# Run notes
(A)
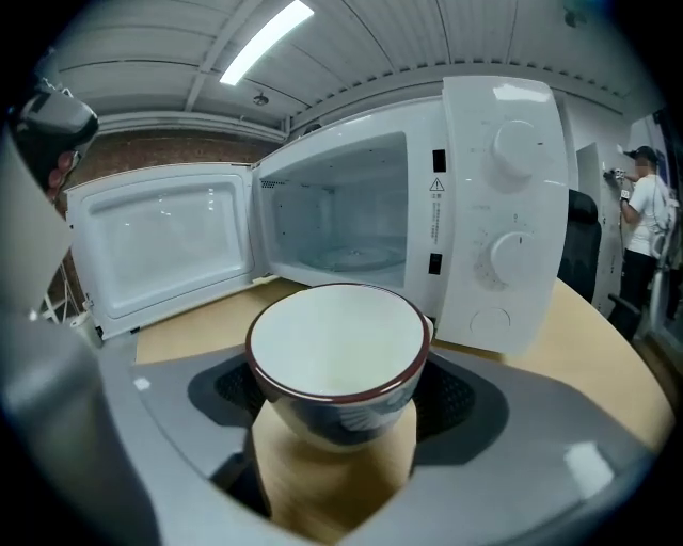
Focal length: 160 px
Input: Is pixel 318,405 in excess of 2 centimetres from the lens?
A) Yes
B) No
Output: A
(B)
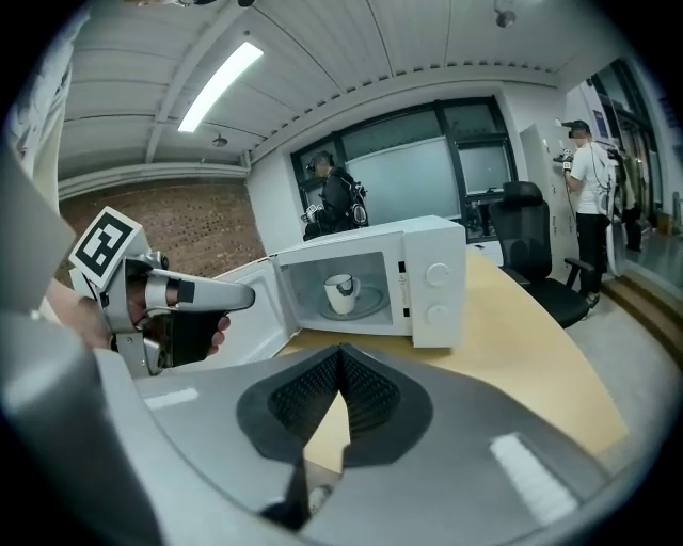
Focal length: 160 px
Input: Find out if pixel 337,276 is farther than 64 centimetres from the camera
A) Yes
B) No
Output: B
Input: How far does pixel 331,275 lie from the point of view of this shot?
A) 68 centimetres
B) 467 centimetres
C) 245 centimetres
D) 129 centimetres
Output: A
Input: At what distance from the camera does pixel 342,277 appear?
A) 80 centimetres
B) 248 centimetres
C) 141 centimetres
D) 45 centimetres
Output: D
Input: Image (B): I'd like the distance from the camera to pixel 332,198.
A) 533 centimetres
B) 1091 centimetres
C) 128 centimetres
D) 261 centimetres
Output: C
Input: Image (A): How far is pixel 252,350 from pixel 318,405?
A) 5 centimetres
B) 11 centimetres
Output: A
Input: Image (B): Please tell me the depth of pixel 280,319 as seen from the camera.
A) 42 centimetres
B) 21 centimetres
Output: A
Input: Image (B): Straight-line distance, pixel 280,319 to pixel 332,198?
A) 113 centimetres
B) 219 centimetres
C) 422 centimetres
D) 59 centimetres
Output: A
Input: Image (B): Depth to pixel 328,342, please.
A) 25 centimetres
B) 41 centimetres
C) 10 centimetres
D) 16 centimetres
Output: B
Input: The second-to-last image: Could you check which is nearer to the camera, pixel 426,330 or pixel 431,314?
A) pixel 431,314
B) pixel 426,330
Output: B
